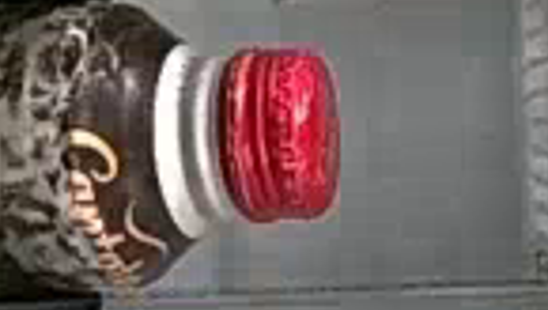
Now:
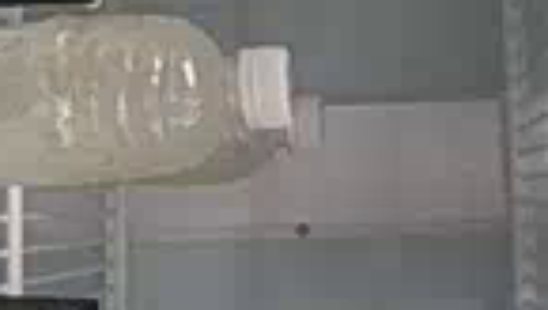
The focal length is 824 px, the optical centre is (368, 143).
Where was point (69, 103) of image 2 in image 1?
out of view
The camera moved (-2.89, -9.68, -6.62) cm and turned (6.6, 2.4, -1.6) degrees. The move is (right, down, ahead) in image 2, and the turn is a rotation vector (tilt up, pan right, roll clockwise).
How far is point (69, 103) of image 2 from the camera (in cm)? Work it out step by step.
Same point in image 1: out of view, so can't triangulate
Depth ≈ 28.2 cm
